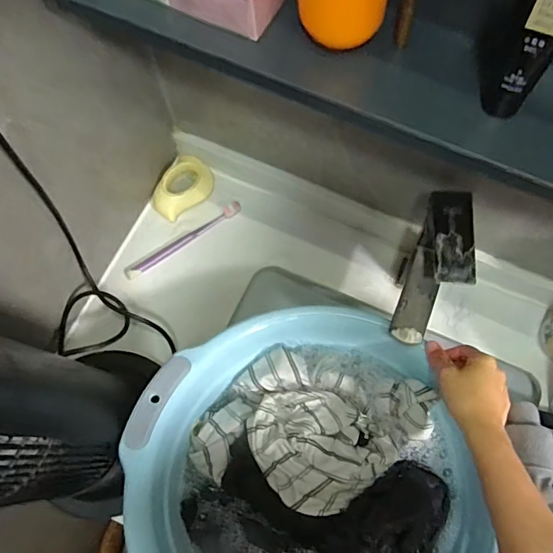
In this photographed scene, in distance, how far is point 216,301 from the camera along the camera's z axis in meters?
0.695

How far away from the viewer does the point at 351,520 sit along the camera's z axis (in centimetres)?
48.5

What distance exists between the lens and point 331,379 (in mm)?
554

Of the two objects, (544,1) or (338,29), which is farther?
(338,29)

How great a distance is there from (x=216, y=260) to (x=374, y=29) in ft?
1.322

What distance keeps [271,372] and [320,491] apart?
0.474 ft

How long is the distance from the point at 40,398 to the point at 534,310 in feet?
2.137

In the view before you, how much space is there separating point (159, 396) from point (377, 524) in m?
0.272

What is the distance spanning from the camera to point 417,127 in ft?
1.430

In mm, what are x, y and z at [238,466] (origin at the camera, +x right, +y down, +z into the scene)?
(-43, 219, 529)

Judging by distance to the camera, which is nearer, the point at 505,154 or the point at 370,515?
the point at 505,154

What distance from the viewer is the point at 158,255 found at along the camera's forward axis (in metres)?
0.725

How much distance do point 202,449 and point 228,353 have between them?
4.43 inches

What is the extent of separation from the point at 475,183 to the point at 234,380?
36.3cm

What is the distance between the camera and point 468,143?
1.390 ft

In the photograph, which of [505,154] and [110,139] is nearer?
[505,154]

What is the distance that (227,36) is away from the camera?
429 millimetres

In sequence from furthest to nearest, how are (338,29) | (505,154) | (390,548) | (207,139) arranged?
(207,139) → (390,548) → (505,154) → (338,29)

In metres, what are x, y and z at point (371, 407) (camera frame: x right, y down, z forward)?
(0.115, 0.159, 0.552)

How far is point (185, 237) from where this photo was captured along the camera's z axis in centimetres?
73.2

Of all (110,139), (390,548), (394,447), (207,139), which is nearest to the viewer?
(390,548)

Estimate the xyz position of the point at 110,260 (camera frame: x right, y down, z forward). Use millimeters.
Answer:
(-239, -20, 722)

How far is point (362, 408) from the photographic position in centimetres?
55.7
